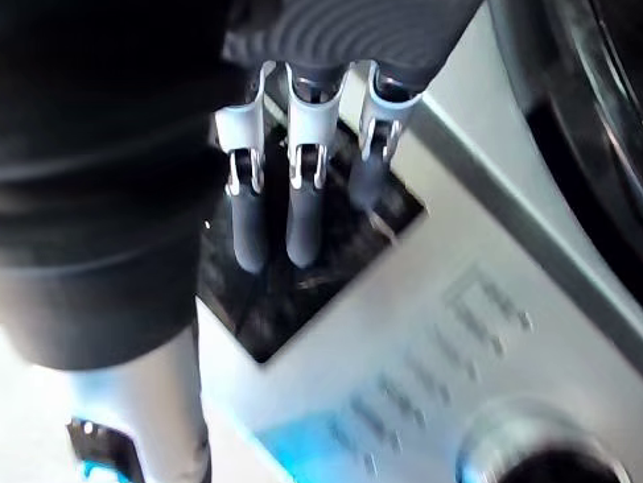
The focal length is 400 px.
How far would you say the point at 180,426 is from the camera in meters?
0.073

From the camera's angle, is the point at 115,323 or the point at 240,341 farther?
the point at 240,341

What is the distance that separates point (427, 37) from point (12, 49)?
2.62 inches

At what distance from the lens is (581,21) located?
0.568 ft

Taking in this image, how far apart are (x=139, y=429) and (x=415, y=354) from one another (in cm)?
12.6

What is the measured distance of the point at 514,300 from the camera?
174 millimetres

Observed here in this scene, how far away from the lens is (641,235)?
0.579ft

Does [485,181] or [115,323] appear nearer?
[115,323]

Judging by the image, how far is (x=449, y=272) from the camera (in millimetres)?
172

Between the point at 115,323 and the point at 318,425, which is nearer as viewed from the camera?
the point at 115,323

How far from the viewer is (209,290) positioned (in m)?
0.175

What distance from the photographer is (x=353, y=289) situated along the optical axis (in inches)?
6.79

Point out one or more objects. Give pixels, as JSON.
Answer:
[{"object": "knob", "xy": [543, 482]}]

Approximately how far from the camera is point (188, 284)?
65 millimetres

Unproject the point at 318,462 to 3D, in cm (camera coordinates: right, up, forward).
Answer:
(-0.1, -9.4, 17.2)

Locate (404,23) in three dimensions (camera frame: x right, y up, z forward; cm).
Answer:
(1.5, 3.8, 7.0)

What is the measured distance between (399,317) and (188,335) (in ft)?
0.386

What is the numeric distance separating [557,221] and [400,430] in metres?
0.114
